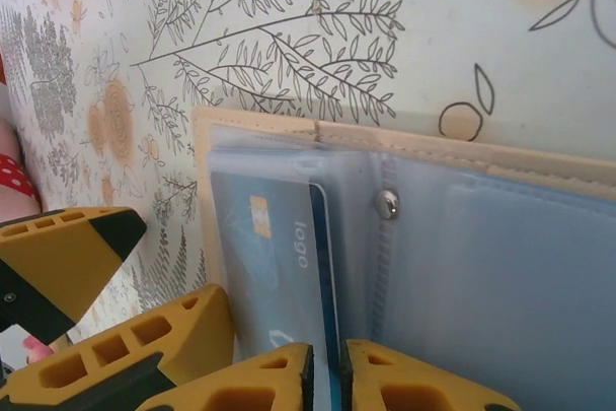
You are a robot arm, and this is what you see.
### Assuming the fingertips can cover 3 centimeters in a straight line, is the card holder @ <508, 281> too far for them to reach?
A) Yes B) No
A

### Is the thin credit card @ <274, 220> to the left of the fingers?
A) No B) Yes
B

